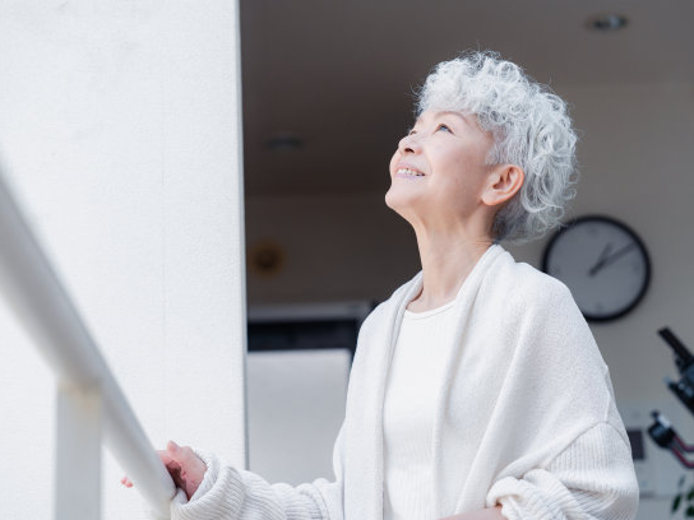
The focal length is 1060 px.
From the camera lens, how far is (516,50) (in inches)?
156

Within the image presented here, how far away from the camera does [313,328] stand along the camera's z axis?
604 centimetres

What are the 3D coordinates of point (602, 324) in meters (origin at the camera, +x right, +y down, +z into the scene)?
(1.01, 0.25, 4.19)

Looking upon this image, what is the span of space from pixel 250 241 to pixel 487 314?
14.4 feet

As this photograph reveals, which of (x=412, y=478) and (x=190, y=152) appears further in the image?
(x=190, y=152)

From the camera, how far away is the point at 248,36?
12.2 ft

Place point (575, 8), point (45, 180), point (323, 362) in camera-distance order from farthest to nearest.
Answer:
point (323, 362) → point (575, 8) → point (45, 180)

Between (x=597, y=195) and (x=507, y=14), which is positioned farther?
(x=597, y=195)

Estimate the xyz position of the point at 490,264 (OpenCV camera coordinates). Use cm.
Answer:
(20, 1, 150)

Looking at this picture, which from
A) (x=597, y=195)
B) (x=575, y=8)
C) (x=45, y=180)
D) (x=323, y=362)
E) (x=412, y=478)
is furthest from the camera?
(x=323, y=362)

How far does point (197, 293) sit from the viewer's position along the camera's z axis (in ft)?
6.06

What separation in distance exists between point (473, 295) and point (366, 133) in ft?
11.1

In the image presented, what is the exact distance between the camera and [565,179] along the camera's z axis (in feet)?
5.37

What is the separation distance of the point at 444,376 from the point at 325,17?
93.9 inches

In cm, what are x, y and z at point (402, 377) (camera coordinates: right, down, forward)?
(8, 17, 150)

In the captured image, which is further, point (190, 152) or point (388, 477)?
point (190, 152)

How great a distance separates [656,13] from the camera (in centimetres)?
368

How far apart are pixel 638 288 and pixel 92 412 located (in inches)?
143

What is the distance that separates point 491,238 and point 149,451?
704 mm

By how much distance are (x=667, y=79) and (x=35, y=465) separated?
3327 mm

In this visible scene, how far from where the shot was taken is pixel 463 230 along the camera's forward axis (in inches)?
62.4

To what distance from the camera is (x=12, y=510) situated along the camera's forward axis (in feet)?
5.72

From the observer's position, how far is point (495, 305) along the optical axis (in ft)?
4.68
